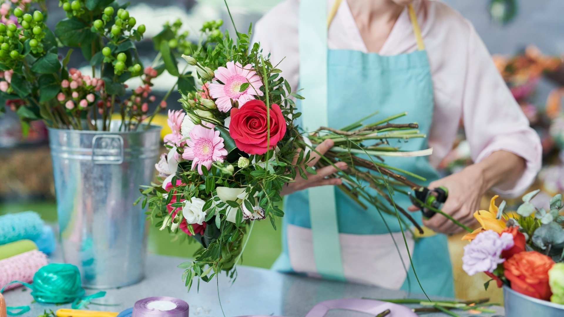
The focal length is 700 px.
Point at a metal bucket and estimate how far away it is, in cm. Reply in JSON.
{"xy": [103, 201], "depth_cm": 109.1}
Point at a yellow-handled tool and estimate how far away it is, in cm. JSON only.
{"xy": [84, 313], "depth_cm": 98.8}
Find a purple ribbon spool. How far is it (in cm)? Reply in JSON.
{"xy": [160, 307], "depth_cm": 90.0}
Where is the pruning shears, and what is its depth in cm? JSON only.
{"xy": [429, 199], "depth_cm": 113.1}
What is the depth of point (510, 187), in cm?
135.5
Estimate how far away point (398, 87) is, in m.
1.298
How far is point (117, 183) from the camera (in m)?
1.092
